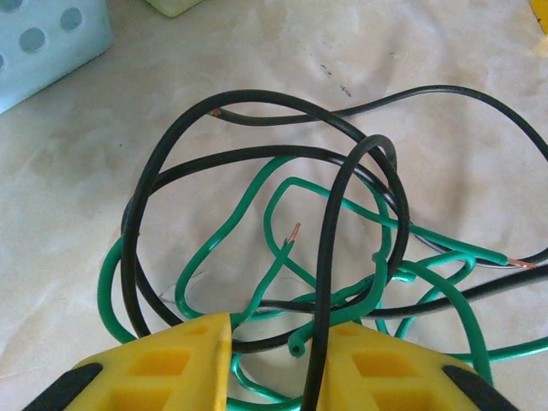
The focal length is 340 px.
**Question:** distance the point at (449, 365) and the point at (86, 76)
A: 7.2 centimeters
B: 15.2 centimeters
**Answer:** B

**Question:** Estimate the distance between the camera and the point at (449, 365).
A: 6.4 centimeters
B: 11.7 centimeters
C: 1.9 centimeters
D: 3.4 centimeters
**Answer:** A

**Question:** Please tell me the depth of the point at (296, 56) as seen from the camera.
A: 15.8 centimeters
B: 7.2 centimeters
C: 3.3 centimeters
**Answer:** A

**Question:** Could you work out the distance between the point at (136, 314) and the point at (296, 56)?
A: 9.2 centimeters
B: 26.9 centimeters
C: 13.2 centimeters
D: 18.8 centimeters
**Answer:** C

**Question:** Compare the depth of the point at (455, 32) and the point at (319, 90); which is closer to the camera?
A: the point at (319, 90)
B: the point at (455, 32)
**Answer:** A

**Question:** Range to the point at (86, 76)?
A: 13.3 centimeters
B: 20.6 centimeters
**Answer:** A

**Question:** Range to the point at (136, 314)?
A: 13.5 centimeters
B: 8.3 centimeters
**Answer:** B

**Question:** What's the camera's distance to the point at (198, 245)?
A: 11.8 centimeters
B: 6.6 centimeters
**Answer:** A

